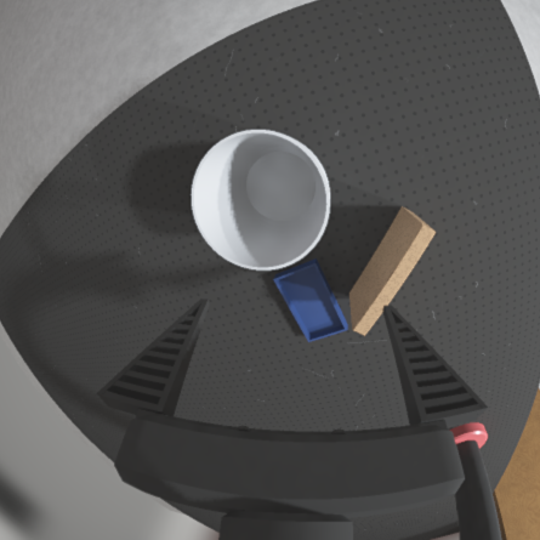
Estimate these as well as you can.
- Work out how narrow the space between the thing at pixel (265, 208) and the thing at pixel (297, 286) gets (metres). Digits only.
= 0.036
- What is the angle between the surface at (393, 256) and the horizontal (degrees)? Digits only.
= 90
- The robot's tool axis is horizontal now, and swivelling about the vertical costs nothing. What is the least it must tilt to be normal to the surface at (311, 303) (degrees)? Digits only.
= 90
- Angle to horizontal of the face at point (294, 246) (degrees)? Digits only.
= 87
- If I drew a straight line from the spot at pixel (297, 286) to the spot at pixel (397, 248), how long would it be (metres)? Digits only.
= 0.102
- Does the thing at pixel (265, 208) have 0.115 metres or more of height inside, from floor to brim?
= nope
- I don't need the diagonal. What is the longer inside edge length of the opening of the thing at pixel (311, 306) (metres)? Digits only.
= 0.071
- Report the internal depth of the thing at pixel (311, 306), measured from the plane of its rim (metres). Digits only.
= 0.008
